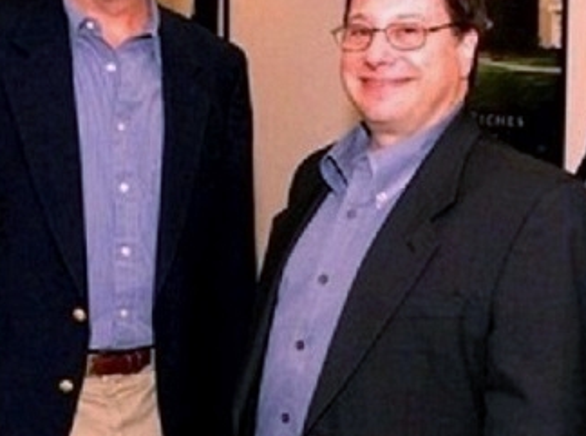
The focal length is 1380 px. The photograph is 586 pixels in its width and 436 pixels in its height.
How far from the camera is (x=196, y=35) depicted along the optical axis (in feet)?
8.10

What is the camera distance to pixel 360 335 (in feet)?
5.99

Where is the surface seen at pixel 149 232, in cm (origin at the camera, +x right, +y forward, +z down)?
(-24, 230, 2)

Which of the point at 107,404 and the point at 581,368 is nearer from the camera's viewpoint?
the point at 581,368

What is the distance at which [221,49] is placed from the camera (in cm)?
249

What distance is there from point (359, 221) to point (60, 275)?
552mm

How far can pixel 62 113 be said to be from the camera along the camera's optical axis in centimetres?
226

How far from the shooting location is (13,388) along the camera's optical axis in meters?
2.22

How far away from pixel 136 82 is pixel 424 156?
0.62 m

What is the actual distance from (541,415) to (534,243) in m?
0.22

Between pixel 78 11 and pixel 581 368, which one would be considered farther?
pixel 78 11

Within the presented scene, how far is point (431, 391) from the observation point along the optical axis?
182cm

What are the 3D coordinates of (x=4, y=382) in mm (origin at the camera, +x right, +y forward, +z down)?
(-472, 2228, 269)

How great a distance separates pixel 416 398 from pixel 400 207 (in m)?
0.26

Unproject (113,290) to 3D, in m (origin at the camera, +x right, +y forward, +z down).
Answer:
(-0.30, 2.26, 0.12)

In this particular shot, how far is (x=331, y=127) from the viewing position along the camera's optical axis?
510 centimetres

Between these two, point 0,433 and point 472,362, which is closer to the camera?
point 472,362

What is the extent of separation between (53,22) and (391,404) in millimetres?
920

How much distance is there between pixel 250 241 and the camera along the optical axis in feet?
8.15

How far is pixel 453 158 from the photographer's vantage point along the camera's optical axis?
6.23ft

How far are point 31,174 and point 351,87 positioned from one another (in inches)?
22.7
